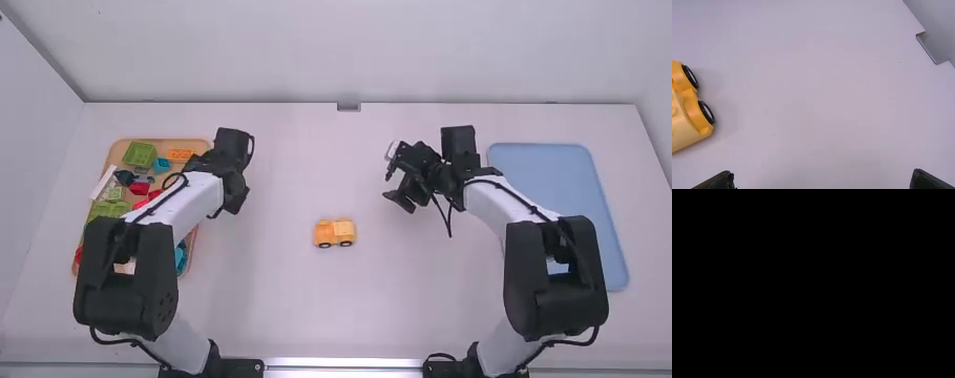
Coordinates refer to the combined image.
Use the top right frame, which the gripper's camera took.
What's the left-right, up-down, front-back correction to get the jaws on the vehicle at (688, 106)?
5.0in to the left; 0.2in up; 3.4in forward.
